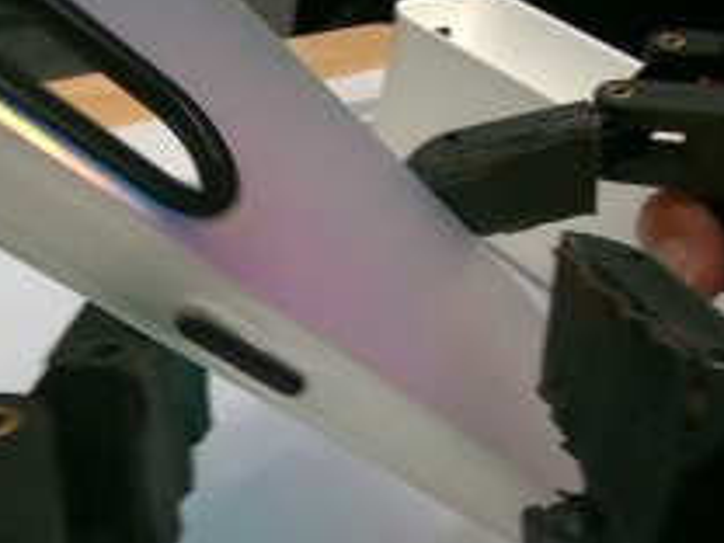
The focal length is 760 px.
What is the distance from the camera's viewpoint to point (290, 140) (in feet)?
0.28

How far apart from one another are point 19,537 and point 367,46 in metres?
0.60

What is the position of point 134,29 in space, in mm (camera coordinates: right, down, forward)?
(-21, -23, 69)

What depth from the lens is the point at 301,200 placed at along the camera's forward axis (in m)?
0.08

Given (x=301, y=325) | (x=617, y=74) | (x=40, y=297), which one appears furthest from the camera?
(x=617, y=74)

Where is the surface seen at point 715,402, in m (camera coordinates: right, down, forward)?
(0.038, 0.014, 0.085)

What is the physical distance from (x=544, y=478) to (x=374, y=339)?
3.2cm

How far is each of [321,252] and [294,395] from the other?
17mm

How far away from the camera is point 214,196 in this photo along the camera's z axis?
0.207ft

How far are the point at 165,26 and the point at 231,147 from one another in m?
0.02

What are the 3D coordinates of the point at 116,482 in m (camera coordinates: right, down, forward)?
(-0.029, 0.025, 0.088)

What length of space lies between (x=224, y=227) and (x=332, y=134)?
0.04 m

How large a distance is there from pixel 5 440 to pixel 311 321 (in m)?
0.04

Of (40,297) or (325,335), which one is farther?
(40,297)

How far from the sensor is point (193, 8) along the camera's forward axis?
8.5cm

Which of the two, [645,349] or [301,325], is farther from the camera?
[645,349]

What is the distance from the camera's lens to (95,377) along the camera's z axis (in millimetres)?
85

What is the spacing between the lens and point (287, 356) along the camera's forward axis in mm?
62

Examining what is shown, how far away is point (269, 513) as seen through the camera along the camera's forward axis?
0.27 metres

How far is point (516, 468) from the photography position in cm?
8.3

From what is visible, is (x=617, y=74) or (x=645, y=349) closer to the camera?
(x=645, y=349)

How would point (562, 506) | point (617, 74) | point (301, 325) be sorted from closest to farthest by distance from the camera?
point (301, 325) → point (562, 506) → point (617, 74)

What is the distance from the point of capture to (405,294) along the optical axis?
8.8 cm
